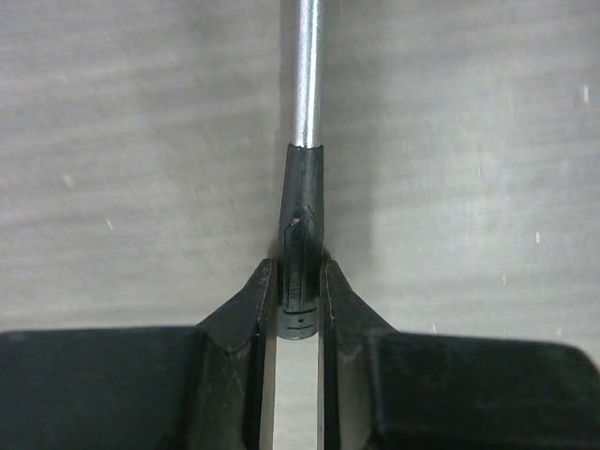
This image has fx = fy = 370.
the dark tool handle at column 301, row 219 width estimate: 16 millimeters
camera depth of the dark tool handle at column 301, row 219: 129 millimeters
distance from camera to the silver shaft at column 307, row 119: 119 millimeters
